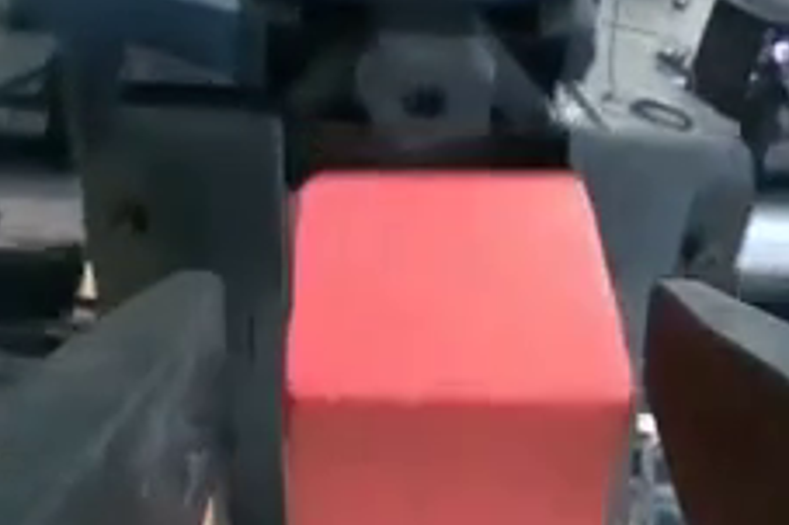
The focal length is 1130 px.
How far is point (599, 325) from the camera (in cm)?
10.0
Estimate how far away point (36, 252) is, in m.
0.201
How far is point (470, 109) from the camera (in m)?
0.182
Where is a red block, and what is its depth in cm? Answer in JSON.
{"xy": [457, 370], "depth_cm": 9.6}
